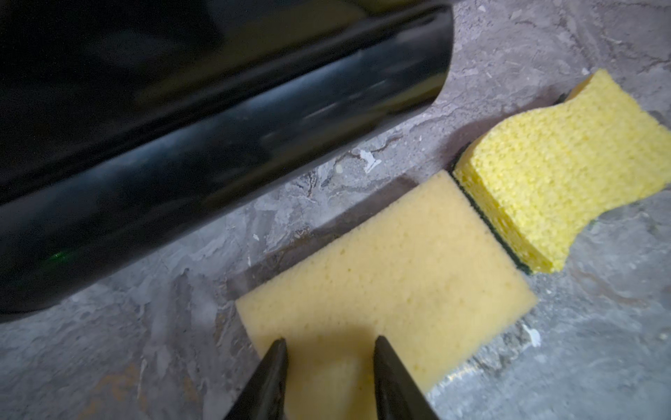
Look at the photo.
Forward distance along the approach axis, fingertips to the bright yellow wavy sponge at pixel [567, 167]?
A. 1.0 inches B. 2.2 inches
B. 2.2 inches

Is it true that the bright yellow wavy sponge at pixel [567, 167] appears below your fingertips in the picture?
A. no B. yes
A. no

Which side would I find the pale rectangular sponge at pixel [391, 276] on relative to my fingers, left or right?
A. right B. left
A. right

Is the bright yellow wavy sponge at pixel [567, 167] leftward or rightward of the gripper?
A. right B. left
A. right

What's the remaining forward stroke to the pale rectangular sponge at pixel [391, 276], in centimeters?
1.7 centimeters.

